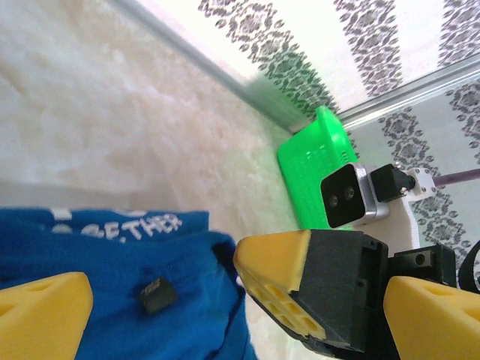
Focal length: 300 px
1. What is the position of the small black tag in centimetres, measured from the camera along the axes x right, y down, z forward?
[-3.6, 5.2, 13.7]
